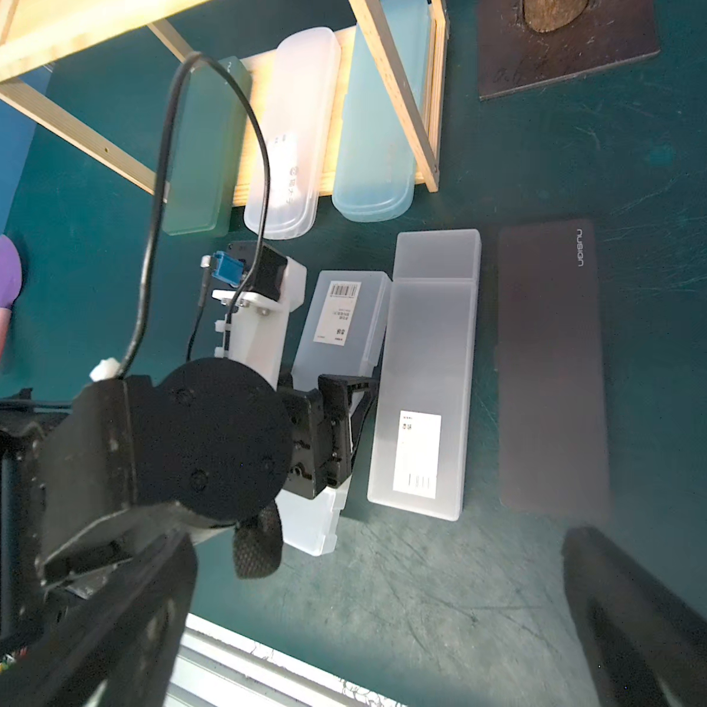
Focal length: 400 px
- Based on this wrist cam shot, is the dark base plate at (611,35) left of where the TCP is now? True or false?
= false
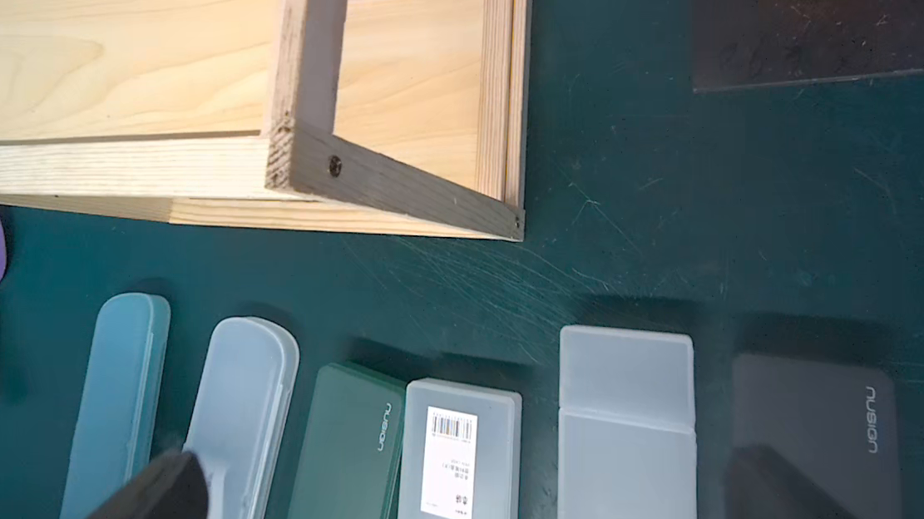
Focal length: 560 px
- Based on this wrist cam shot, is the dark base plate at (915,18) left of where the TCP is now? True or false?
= false
